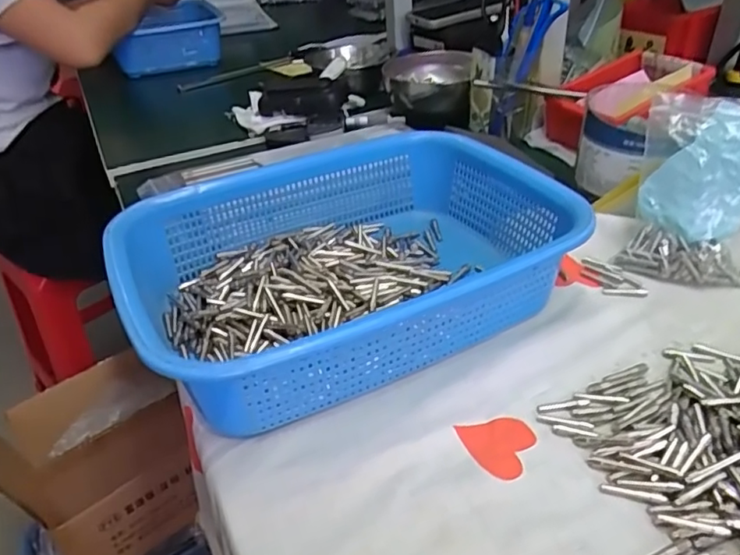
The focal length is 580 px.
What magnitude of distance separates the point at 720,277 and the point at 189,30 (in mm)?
869

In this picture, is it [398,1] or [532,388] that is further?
[398,1]

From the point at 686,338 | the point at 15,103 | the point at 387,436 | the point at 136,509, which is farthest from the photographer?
the point at 15,103

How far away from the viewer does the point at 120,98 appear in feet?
3.208

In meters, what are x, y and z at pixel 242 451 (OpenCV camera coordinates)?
(-0.070, 0.095, 0.316)

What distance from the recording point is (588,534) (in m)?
0.268

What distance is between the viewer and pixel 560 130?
626 mm

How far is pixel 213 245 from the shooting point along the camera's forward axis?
0.444m

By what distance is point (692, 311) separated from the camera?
0.389 metres

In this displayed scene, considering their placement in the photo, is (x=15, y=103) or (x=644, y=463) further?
(x=15, y=103)

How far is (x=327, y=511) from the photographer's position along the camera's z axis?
28.2 cm

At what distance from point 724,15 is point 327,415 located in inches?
28.48

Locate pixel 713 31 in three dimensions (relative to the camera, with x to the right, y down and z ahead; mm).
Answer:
(430, -308, 722)

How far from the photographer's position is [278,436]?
0.321 meters

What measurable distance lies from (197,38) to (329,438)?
2.810 ft

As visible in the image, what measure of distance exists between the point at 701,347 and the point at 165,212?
36.7cm

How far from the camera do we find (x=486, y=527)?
27.2 cm

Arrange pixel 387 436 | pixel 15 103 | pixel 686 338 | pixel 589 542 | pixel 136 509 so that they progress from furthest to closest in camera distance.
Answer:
pixel 15 103 > pixel 136 509 > pixel 686 338 > pixel 387 436 > pixel 589 542

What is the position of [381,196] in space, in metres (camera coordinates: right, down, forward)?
(0.010, -0.070, 0.498)

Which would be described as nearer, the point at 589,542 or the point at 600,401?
the point at 589,542

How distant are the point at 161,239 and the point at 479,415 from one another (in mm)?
254

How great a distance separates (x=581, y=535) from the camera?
0.878 ft

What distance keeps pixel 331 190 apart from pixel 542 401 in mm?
241
